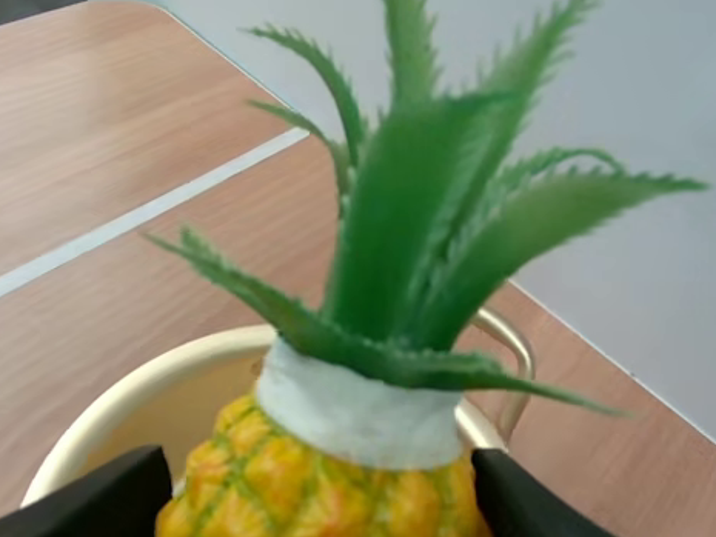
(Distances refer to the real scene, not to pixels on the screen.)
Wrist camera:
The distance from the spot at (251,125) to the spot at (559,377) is 10.3 inches.
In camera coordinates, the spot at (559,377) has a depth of 12.3 inches.
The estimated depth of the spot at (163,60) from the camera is 17.9 inches.
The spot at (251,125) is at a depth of 16.5 inches.
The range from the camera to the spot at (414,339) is 3.5 inches.
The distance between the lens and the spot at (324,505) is 3.2 inches.
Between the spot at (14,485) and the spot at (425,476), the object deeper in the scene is the spot at (14,485).
